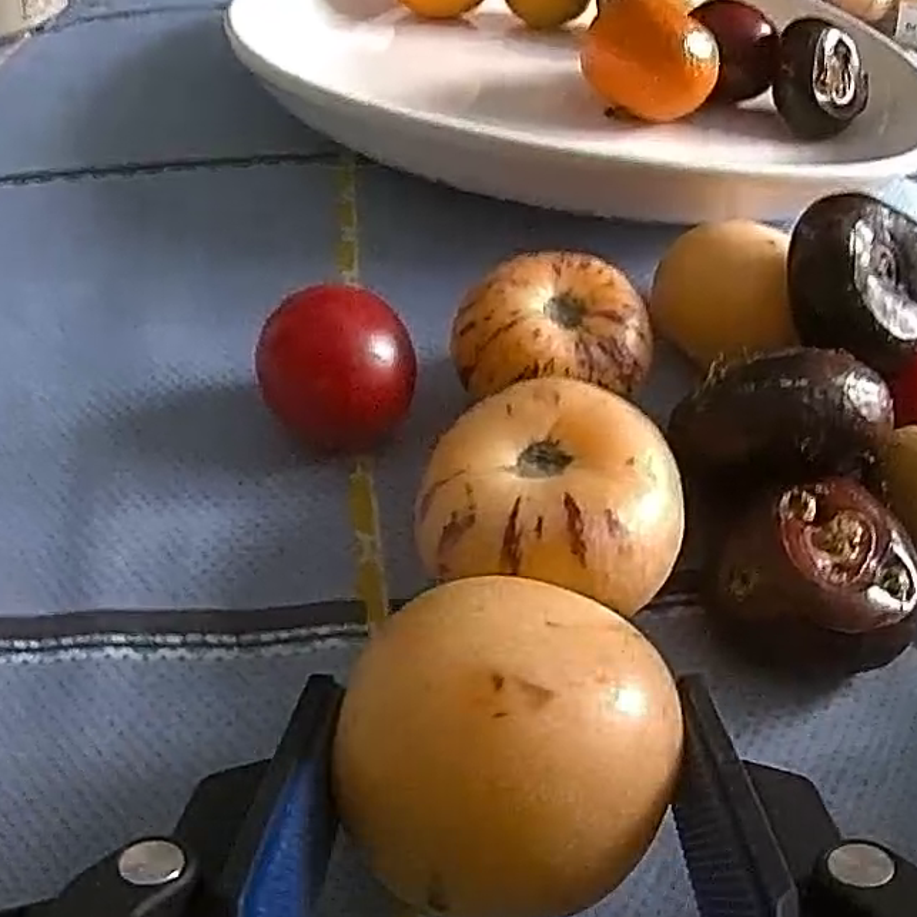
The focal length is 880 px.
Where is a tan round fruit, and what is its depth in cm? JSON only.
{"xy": [508, 723], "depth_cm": 9.3}
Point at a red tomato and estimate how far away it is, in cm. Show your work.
Pixel: (334, 350)
Endpoints: (278, 306), (396, 424)
Span in pixels = √((396 - 278)² + (424 - 306)²) = 167 px
Real span ≈ 3.3 cm
Distance = focal length × real span / span in pixels = 880 × 3.3 / 167 = 17.4 cm
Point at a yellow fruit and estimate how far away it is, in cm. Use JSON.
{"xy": [722, 278], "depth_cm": 18.8}
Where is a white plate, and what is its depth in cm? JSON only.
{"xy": [461, 73], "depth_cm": 29.8}
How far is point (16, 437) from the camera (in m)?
0.170
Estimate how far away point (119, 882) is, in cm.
7.2
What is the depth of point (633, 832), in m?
0.094
